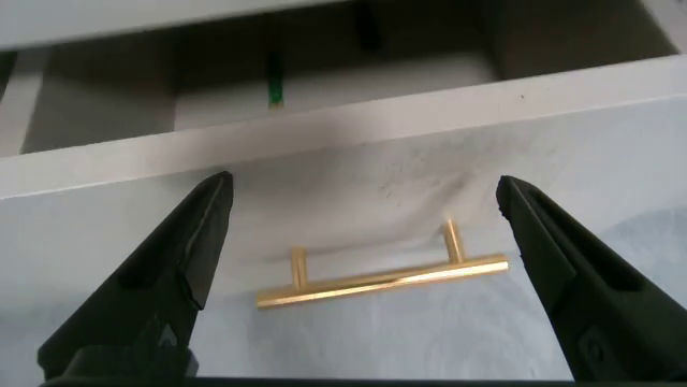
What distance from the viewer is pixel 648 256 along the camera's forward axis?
638mm

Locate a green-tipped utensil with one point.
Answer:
(274, 91)

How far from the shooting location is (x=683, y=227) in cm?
65.6
